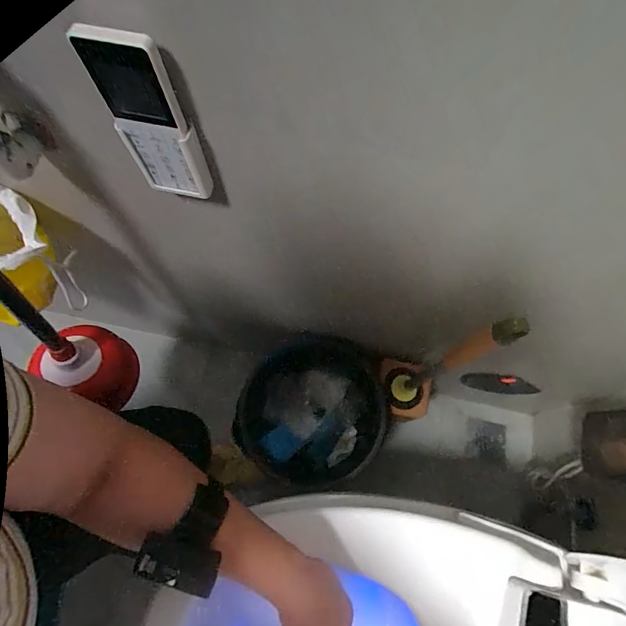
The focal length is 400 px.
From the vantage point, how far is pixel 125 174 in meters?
0.413

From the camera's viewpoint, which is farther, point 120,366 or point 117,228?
point 120,366

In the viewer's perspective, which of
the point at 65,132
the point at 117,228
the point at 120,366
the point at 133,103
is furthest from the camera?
the point at 120,366

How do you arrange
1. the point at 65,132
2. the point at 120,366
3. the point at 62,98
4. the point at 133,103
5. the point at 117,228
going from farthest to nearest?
the point at 120,366 > the point at 117,228 > the point at 65,132 > the point at 62,98 > the point at 133,103

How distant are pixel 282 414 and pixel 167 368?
0.421m

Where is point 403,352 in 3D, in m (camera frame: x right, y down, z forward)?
(0.166, 0.072, 0.736)

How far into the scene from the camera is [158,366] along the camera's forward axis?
106.8 cm

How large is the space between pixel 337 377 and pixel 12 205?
0.579 meters

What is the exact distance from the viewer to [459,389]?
97.3 cm

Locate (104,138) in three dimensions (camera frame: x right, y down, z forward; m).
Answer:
(-0.188, -0.157, 0.362)

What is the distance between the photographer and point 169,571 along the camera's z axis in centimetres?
34.3

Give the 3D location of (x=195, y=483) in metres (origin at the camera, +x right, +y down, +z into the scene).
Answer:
(-0.120, 0.174, 0.410)

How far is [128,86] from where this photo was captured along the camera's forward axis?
10.84 inches

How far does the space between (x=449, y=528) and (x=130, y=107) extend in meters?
0.563

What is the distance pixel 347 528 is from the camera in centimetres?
52.3

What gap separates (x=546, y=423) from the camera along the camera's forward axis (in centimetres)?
93.1

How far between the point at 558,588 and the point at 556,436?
54.8cm

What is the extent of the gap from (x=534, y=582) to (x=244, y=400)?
538 mm

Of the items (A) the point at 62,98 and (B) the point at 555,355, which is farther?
(B) the point at 555,355

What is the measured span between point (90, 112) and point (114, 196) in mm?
141

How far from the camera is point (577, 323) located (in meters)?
0.613

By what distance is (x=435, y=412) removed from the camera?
98.1 centimetres

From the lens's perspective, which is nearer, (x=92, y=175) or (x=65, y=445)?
(x=65, y=445)
